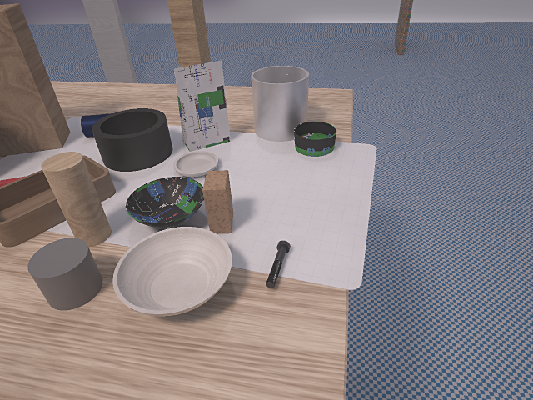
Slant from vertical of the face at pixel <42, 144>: 0 degrees
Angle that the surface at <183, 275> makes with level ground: 0 degrees
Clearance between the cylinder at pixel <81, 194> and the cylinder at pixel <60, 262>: 31 millimeters
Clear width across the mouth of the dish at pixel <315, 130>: 56 millimeters
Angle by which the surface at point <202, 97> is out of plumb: 0 degrees
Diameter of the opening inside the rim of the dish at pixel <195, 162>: 51 millimeters
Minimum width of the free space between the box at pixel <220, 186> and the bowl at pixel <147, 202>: 5 millimeters
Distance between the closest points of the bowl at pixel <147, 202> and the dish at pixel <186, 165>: 41 millimeters
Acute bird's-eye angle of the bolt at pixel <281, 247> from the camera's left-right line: 74 degrees
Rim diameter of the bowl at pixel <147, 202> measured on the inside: 79 millimeters
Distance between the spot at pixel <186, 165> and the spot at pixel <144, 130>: 68 millimeters
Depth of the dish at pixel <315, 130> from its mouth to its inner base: 19 millimeters
